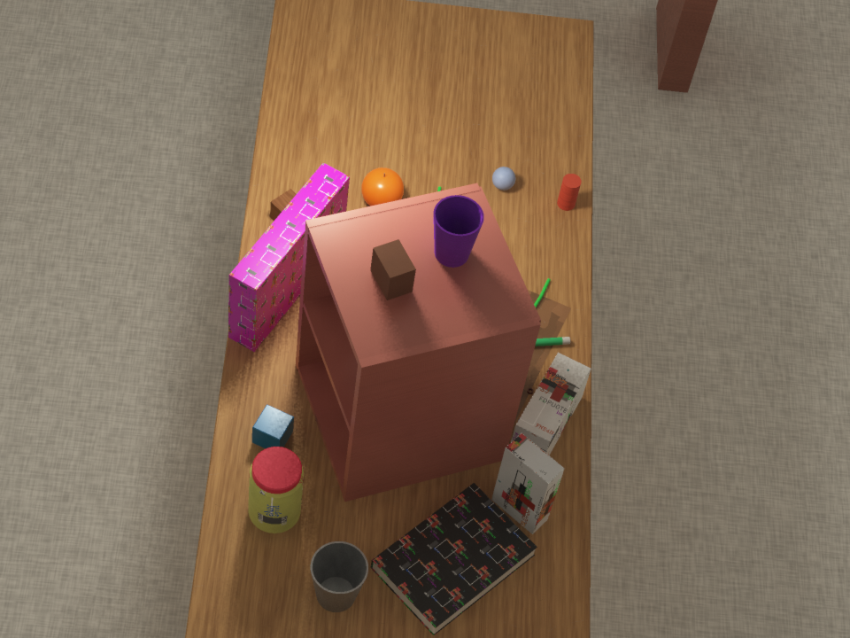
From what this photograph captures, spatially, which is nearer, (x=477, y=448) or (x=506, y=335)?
(x=506, y=335)

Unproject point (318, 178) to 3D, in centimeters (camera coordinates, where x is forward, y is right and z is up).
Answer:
(306.9, -18.0, 23.6)

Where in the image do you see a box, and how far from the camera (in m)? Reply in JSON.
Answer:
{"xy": [553, 402], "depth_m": 2.974}

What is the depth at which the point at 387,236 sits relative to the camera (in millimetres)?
2742

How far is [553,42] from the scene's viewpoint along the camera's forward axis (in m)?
3.55

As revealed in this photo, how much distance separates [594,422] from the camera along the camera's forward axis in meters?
3.87

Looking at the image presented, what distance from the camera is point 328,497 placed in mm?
2942

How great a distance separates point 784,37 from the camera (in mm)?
4550

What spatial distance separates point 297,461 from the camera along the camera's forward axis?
2.81m

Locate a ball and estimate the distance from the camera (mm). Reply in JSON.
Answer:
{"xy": [504, 178], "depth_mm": 3297}

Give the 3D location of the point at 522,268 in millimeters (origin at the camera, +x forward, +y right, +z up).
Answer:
(3236, 174, 90)

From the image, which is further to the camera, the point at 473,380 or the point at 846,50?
the point at 846,50

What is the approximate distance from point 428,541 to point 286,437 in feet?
0.97

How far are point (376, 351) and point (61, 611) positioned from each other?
1203mm

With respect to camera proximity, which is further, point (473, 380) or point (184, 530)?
point (184, 530)

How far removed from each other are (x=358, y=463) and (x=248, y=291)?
34.1 centimetres

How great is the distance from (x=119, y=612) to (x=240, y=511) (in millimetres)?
723

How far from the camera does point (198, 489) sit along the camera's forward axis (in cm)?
368.5

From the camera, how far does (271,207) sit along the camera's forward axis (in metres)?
3.22
